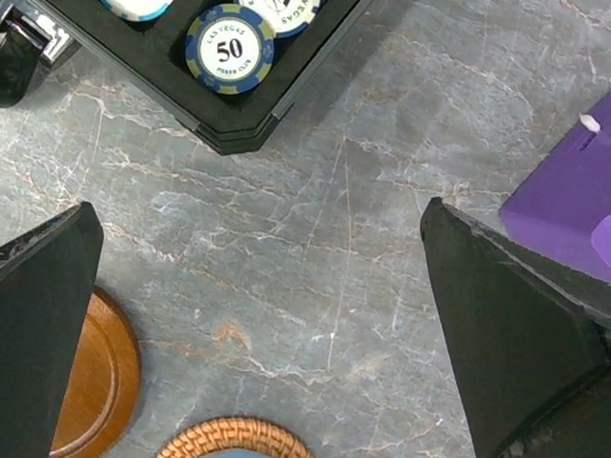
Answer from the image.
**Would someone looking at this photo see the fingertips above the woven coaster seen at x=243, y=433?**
yes

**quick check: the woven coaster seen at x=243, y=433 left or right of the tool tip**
left

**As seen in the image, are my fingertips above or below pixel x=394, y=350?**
above

